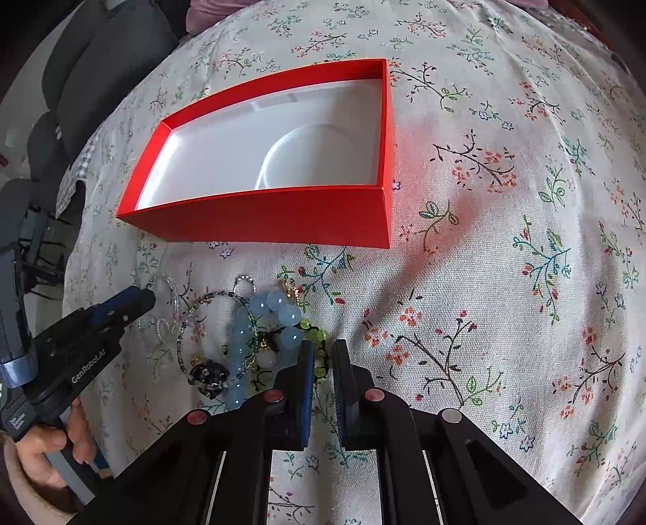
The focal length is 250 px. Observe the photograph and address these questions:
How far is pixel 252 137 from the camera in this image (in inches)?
5.00

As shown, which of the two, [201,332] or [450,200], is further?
[201,332]

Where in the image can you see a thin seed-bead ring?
(189,323)

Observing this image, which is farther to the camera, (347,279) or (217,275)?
(217,275)

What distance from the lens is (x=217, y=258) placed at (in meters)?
0.155

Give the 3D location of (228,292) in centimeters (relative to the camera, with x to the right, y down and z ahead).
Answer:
(-6.0, 0.5, 14.8)

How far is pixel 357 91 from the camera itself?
0.346 feet

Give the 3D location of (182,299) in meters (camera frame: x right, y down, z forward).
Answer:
(-0.103, 0.011, 0.160)

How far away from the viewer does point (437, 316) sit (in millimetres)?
108

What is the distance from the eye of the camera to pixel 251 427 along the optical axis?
0.062 m

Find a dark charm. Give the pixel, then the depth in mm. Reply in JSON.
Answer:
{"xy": [208, 373], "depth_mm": 136}

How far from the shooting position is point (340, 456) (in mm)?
108

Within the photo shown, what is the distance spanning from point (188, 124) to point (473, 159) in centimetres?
20.7

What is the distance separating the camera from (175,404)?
0.147m

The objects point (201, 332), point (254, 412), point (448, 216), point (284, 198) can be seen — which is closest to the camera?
point (254, 412)

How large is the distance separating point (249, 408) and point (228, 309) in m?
0.088

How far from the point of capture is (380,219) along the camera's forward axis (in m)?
0.095

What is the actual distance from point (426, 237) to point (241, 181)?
103mm

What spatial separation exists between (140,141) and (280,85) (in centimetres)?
28.3
